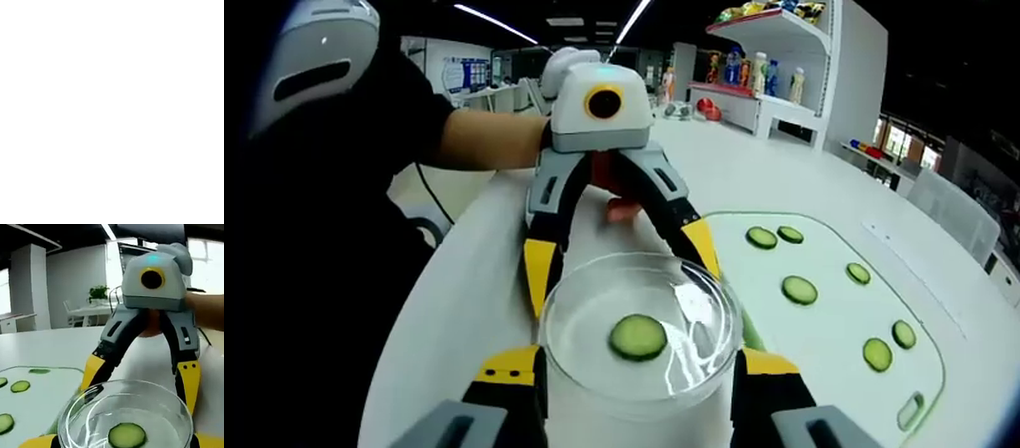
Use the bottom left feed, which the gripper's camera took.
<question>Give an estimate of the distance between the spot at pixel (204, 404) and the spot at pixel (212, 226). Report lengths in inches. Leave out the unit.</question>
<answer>190.4</answer>
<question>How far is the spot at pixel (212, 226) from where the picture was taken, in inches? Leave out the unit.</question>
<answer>123.3</answer>
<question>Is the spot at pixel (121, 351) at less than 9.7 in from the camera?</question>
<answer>yes</answer>
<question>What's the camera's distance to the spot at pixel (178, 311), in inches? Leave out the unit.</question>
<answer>7.7</answer>
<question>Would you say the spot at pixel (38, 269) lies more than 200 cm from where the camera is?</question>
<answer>yes</answer>
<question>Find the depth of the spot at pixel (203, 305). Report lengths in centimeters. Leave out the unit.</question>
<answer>28.3</answer>
